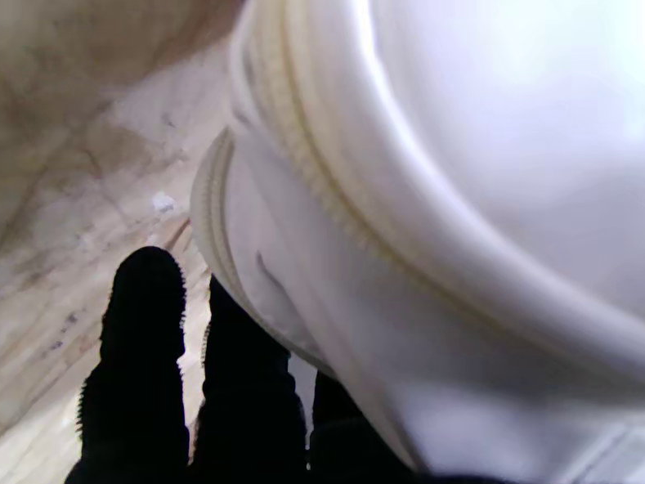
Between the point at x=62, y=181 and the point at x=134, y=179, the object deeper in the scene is the point at x=134, y=179.
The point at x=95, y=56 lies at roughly 3.4 inches from the camera.
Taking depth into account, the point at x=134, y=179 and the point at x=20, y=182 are 1.3 inches apart.
